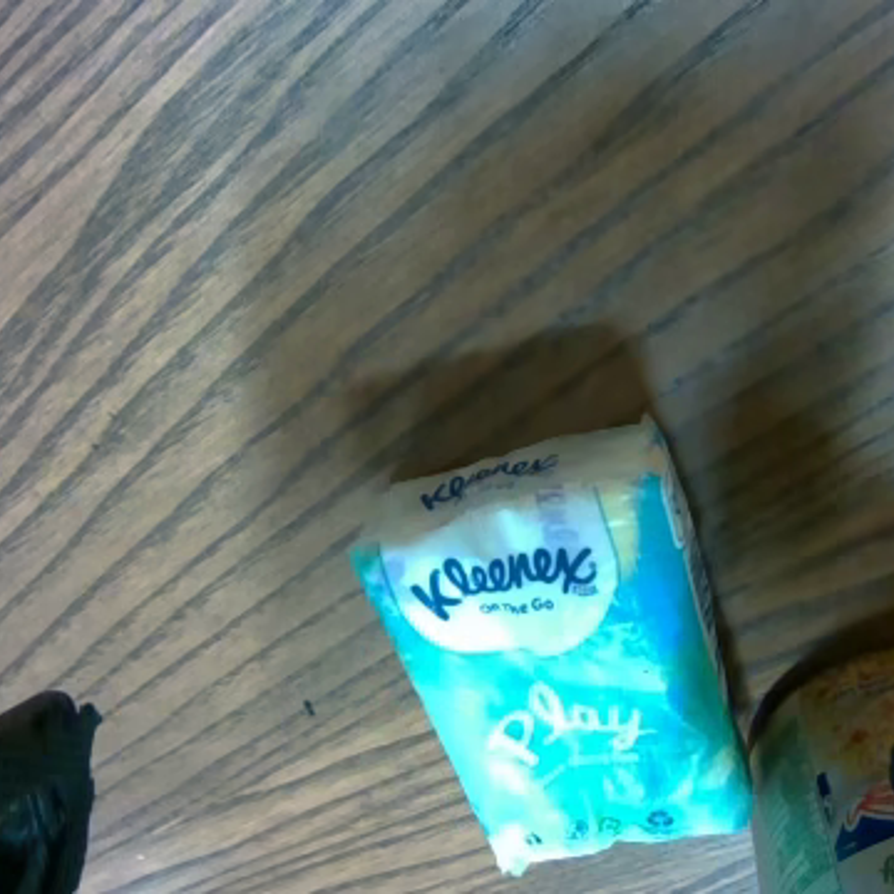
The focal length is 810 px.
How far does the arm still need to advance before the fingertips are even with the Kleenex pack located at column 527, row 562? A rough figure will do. 0.03 m
